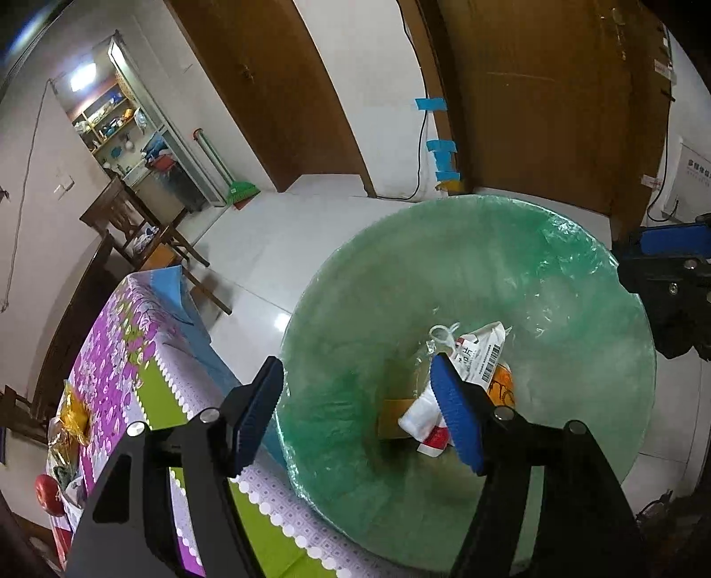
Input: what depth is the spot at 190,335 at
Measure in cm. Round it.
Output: 33
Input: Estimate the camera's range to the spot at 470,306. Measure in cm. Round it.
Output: 27
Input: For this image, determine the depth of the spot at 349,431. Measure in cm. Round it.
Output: 19
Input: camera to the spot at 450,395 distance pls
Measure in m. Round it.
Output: 0.09
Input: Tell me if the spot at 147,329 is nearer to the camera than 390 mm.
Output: yes
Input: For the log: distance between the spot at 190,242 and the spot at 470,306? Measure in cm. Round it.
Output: 256
